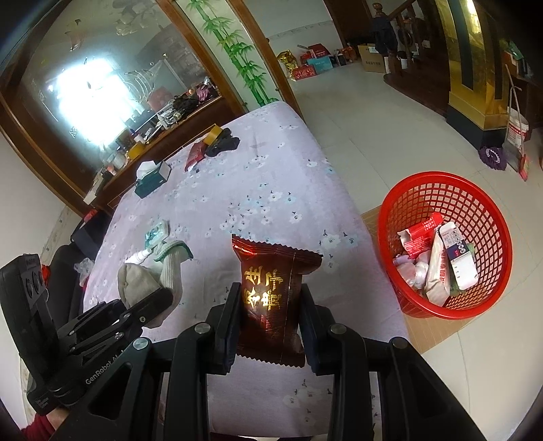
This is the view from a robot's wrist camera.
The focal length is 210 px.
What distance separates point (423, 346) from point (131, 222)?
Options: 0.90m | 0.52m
0.90m
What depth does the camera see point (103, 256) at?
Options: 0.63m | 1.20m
0.63m
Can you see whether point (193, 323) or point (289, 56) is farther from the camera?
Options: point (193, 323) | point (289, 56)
point (289, 56)
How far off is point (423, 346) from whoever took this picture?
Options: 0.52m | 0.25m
0.25m
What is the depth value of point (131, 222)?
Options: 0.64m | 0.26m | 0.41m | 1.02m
0.64m
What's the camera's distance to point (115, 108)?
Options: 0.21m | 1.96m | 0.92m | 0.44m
1.96m
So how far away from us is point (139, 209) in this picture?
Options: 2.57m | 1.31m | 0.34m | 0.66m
0.66m
